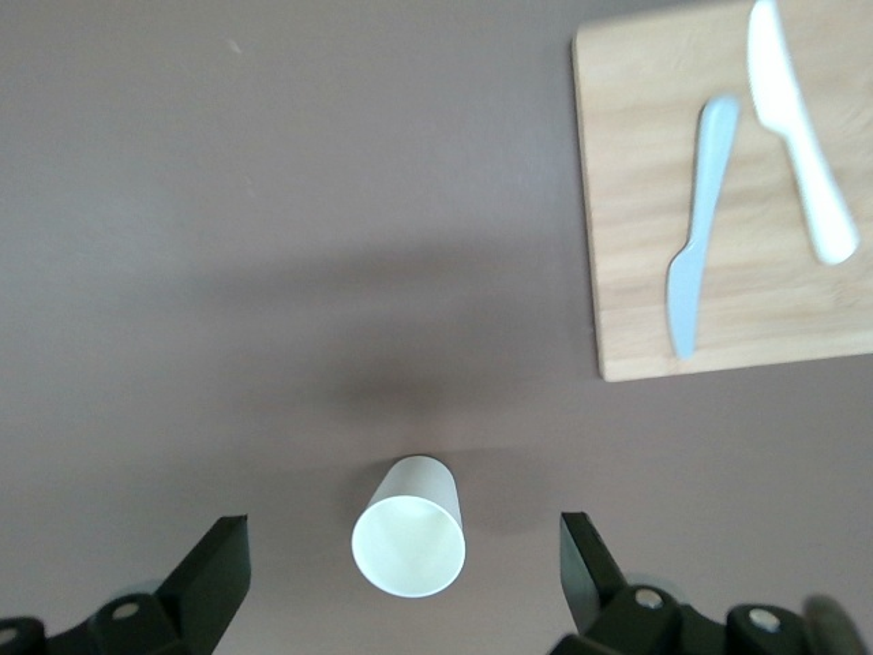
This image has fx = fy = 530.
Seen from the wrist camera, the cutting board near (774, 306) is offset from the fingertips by 10 inches to the right.
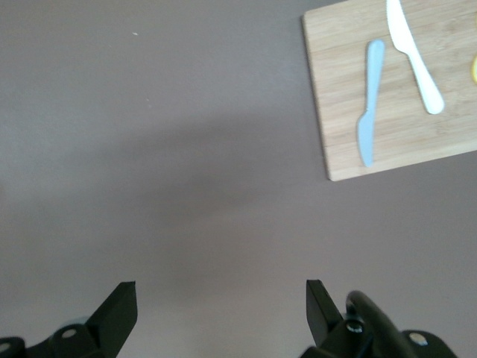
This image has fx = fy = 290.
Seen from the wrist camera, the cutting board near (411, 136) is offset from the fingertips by 10 inches to the right.
